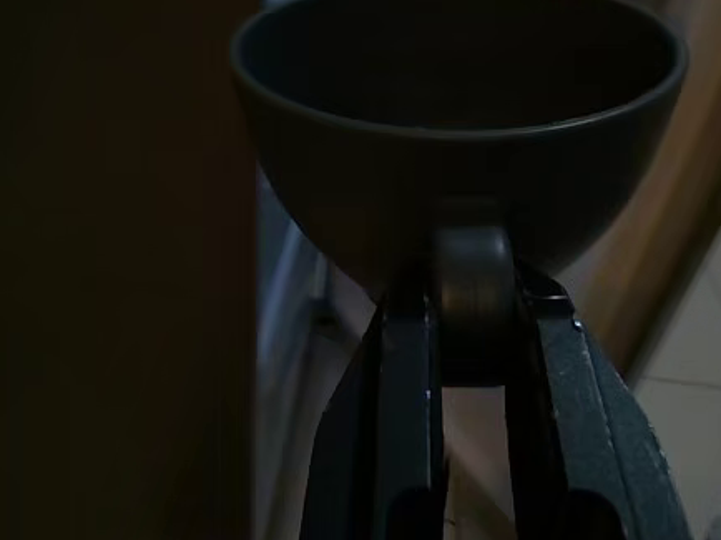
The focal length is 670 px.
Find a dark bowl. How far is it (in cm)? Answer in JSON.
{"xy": [424, 137], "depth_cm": 9.6}
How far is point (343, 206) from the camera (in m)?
0.109
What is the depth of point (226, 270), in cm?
42.0
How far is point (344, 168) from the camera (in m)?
0.102
